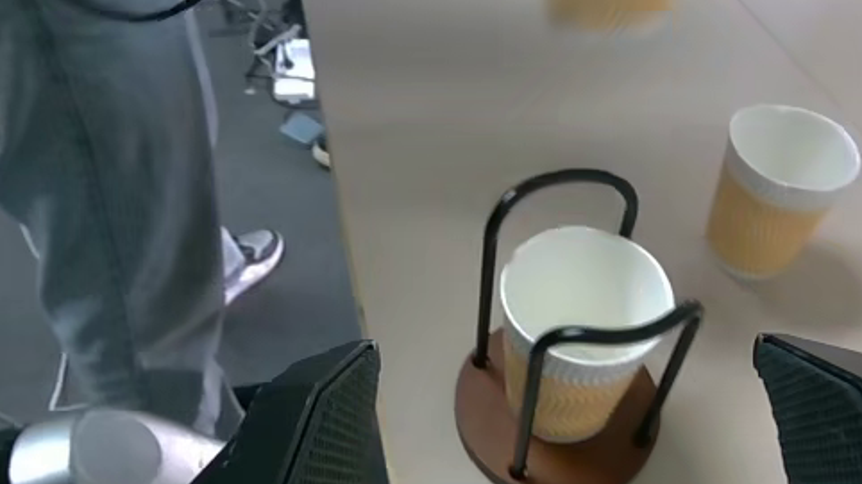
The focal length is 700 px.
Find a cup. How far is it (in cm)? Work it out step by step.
Pixel: (793, 159)
Endpoints: (766, 277), (803, 110)
Apparent size = √((803 − 766)² + (277 − 110)²) = 171 px
Physical size ≈ 9.8 cm
Depth = focal length × physical size ÷ apparent size = 700 × 9.8 ÷ 171 = 40.1 cm
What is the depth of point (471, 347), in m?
0.38
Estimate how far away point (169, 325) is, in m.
0.77
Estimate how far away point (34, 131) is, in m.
0.58
